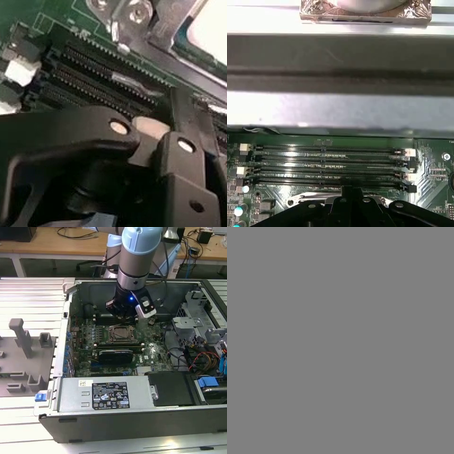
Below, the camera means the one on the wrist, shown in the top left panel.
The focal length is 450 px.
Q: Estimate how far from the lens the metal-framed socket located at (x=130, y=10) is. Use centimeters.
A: 14.6 centimeters.
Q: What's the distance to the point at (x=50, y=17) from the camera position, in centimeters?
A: 15.9 centimeters.
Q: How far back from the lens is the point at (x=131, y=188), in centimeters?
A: 11.1 centimeters.
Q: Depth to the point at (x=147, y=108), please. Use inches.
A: 6.9 inches.
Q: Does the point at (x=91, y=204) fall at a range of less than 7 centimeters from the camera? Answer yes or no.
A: No.
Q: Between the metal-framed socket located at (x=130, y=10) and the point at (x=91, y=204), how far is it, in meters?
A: 0.068 meters.
